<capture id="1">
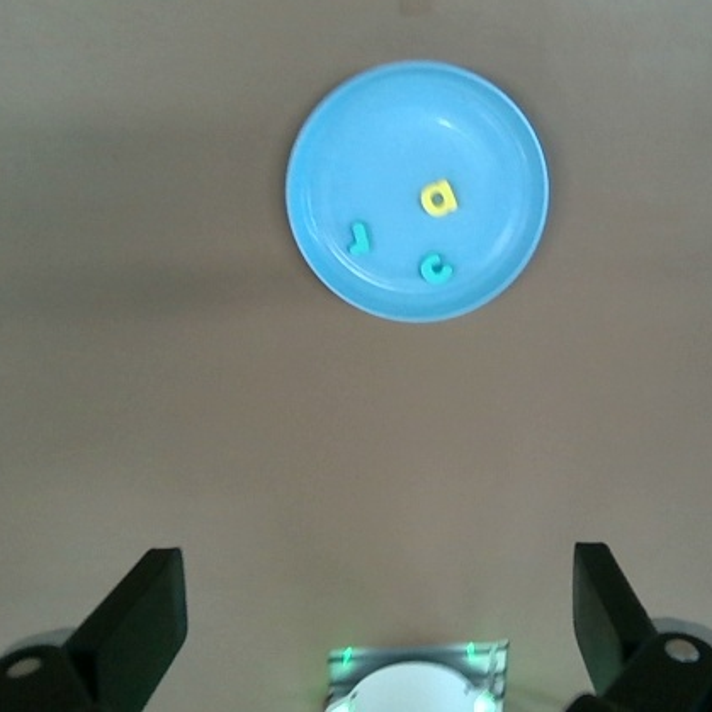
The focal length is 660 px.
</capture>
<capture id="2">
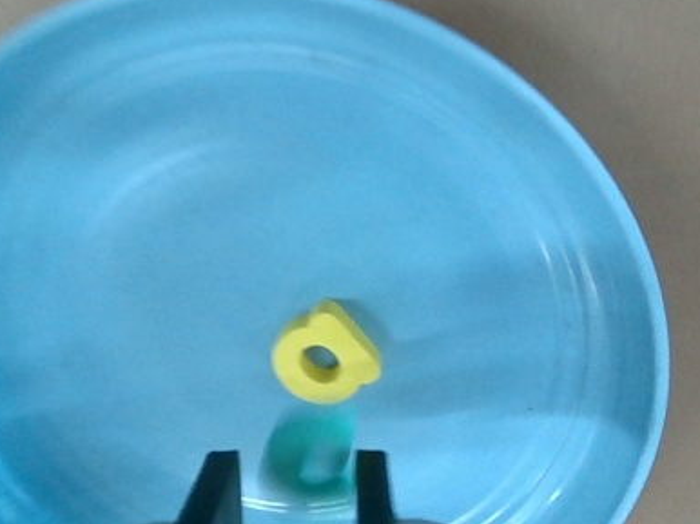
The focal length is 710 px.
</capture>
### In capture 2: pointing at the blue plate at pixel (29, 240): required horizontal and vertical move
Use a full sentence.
The lateral and vertical move bringing the gripper in line with the blue plate at pixel (29, 240) is 7 cm to the left and 6 cm up.

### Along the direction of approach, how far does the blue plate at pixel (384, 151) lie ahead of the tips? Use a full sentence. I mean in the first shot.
Along where the gripper points, the separation between its tips and the blue plate at pixel (384, 151) is 35 cm.

